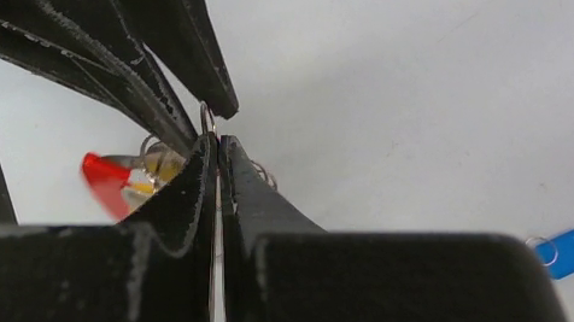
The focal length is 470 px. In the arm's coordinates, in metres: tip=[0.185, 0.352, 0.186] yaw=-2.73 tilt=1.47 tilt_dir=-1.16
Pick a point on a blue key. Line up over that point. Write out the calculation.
Blue key: pixel (572, 251)
Going straight down, the gripper lands at: (211, 270)
Gap right in the picture ≈ 0.233 m
Gap up in the picture ≈ 0.011 m
Picture right, in the arm's axes = (cos(yaw), sin(yaw)) = (cos(-2.73), sin(-2.73)) = (-0.916, -0.400)
Picture up, in the arm's axes = (-sin(yaw), cos(yaw)) = (0.400, -0.916)
Move = gap right × picture right + gap up × picture up = 0.233 × (-0.916, -0.400) + 0.011 × (0.400, -0.916) = (-0.209, -0.103) m
Goal = tip + move = (0.185, 0.352) + (-0.209, -0.103) = (-0.024, 0.249) m
Length of the move = √((-0.209)² + (-0.103)²) = 0.233 m
Lined up to begin with (within 0.02 m)? 0.233 ≥ 0.02, so no
